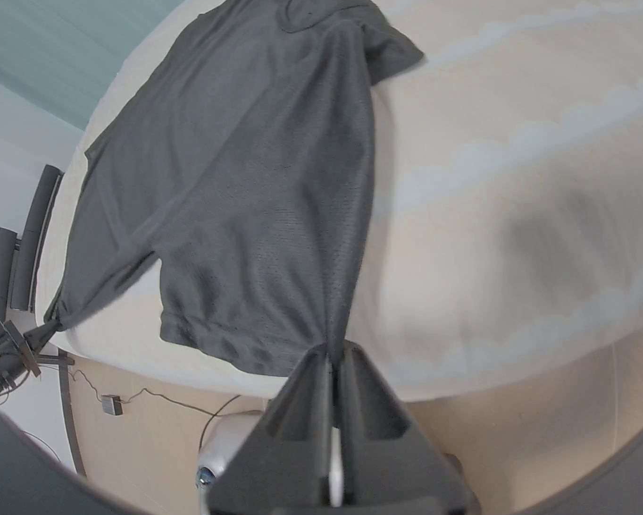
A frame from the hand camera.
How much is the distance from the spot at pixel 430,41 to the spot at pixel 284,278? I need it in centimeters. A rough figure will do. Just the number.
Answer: 16
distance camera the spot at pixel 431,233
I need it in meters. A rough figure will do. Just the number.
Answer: 0.09
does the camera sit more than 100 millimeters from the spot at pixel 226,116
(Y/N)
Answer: Y
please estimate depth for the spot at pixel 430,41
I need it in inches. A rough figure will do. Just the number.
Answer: 4
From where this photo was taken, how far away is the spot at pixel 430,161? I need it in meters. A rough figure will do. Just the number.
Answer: 0.10
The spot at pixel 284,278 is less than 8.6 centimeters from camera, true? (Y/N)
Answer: N
